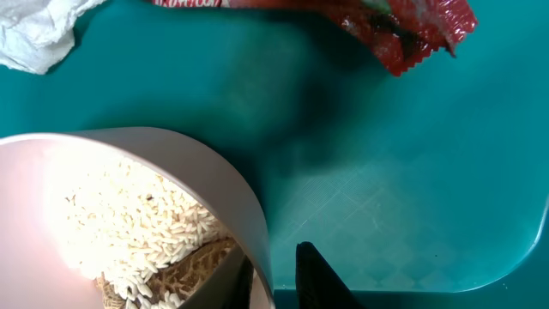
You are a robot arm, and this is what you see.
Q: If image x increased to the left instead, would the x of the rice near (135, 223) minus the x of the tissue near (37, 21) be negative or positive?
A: Negative
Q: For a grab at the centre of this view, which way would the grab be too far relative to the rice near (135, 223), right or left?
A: Right
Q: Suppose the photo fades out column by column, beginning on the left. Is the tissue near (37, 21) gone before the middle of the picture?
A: Yes
